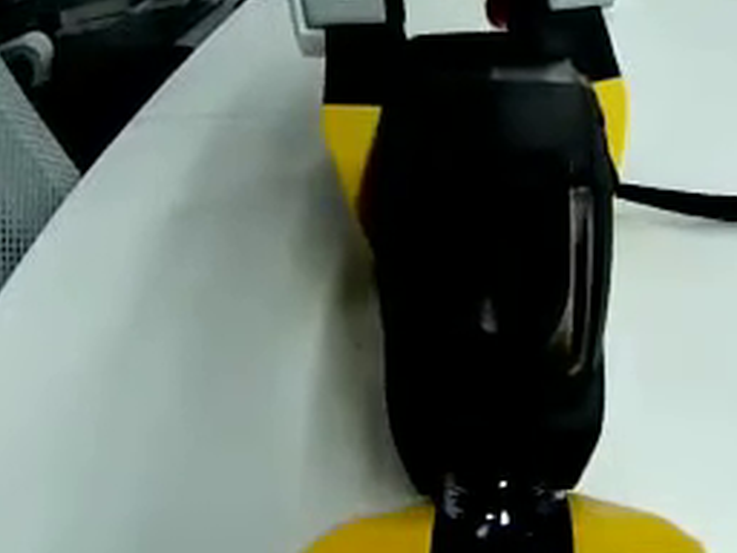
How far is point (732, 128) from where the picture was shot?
240mm

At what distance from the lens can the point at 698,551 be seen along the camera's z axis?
0.079 meters

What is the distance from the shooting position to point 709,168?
21.9cm

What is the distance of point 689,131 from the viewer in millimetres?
241

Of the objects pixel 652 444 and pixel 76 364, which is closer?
pixel 652 444

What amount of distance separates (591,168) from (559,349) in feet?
0.112

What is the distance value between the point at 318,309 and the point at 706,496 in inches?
4.90

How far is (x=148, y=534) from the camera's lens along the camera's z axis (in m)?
0.140

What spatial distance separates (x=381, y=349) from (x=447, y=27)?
26.2 cm

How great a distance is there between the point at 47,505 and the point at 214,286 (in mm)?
93

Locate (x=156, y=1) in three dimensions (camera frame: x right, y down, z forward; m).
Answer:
(-0.624, -0.728, 1.502)

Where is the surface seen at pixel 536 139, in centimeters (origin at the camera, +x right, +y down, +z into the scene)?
(2.9, -2.4, 10.2)

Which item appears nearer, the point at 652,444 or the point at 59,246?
the point at 652,444

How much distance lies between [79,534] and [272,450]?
61 millimetres

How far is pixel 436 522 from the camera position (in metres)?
0.101

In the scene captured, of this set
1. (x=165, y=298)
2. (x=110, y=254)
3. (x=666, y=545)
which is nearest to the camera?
(x=666, y=545)

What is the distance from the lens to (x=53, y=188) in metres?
0.268

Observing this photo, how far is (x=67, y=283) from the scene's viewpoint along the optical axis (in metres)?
0.216

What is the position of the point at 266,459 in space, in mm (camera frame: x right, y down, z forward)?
(-28, 48, 154)

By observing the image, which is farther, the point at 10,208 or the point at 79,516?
the point at 10,208

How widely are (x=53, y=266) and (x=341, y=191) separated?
4.85 inches

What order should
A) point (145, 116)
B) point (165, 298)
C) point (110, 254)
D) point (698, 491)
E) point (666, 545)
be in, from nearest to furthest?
point (666, 545) < point (698, 491) < point (165, 298) < point (110, 254) < point (145, 116)

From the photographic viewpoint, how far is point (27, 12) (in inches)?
40.66
